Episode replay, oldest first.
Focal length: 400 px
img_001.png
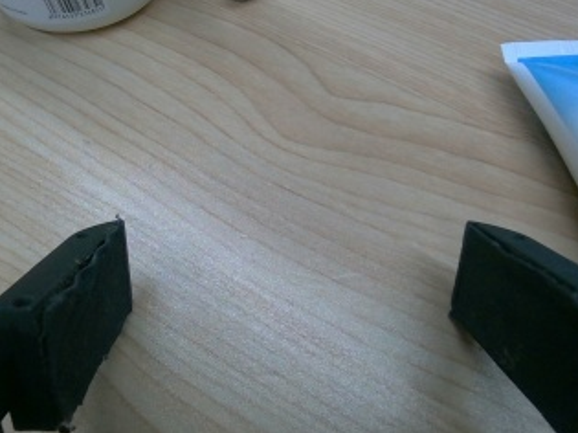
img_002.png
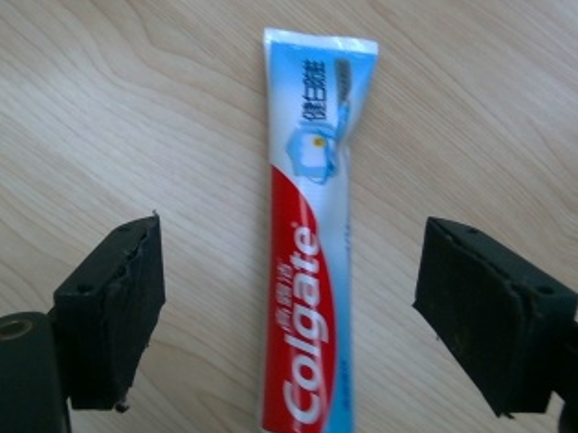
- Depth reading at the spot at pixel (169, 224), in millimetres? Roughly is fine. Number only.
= 179
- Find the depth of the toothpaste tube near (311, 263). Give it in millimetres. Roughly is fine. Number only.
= 156
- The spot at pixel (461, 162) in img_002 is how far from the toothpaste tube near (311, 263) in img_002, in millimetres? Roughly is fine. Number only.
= 120
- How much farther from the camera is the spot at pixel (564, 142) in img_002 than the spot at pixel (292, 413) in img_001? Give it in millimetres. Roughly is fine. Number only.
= 157
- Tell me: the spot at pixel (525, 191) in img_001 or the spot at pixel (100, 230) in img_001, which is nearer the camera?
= spot at pixel (100, 230) in img_001
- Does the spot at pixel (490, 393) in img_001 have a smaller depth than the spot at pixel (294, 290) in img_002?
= Yes
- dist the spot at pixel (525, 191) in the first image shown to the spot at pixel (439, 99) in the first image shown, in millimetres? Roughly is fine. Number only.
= 40
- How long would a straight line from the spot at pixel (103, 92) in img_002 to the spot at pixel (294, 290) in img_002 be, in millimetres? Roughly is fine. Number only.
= 130
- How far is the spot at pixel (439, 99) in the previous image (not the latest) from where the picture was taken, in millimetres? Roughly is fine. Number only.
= 138
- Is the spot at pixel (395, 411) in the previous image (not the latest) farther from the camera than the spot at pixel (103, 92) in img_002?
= No
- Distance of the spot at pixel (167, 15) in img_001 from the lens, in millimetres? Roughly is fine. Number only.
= 153
